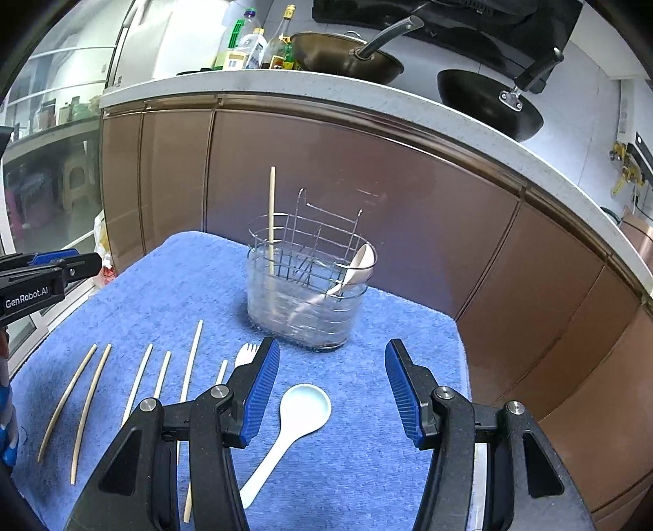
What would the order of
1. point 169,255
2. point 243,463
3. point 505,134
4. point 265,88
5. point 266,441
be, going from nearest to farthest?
point 243,463
point 266,441
point 265,88
point 169,255
point 505,134

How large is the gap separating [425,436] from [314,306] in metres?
0.221

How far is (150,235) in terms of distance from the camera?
0.549 meters

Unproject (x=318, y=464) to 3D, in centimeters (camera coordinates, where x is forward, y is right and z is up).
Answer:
(19.2, -1.3, -17.7)

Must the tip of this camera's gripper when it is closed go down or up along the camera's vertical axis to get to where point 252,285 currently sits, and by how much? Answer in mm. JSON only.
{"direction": "up", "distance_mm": 28}

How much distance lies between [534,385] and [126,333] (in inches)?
34.84

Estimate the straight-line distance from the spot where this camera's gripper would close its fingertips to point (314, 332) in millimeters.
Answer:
169

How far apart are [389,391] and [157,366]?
0.279 metres

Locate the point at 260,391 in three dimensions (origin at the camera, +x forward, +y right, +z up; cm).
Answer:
(8.5, -2.7, -4.2)

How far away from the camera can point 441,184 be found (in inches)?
13.29

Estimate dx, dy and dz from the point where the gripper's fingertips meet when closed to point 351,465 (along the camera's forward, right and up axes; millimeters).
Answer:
(67, 17, -146)

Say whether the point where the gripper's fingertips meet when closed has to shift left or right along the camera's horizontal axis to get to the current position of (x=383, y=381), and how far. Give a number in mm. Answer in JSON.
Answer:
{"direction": "right", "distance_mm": 64}

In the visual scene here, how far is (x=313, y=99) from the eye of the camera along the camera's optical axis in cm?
31.5

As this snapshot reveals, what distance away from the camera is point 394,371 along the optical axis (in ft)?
0.321

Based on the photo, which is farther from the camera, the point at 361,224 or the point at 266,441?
the point at 361,224

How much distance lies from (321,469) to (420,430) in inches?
7.30

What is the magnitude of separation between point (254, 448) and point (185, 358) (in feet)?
0.429

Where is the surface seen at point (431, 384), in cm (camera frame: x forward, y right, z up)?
(8.1, 3.6, -3.9)

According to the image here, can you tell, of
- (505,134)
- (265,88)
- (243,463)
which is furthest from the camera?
(505,134)

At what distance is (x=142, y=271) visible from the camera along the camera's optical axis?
0.334 metres

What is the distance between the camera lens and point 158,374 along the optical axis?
21.6 cm

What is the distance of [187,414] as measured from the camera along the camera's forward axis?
0.213 feet

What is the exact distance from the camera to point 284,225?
0.443m

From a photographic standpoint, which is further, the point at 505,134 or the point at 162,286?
the point at 505,134

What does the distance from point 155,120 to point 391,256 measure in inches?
23.59

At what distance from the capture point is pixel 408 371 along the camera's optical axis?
8.8 centimetres

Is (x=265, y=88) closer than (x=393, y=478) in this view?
No
